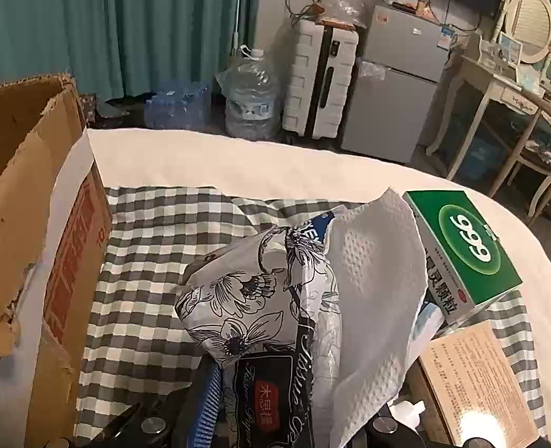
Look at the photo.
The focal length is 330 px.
Any idea how far the floral tissue pack near column 257, row 310 is from the checked cloth near column 152, row 247, in m? Answer in JSON. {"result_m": 0.181}
Any idea how far the small fridge near column 401, row 76 is from the dressing table near column 517, row 103, in m? Answer in JSON. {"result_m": 0.595}
Any idea how far the white suitcase near column 322, row 76 is from the spot at column 18, row 356, in m? Answer in JSON. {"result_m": 1.489}
Any idea how far the spot at column 159, row 230 is from the spot at column 253, row 114, in m? Answer in JSON. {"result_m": 1.378}
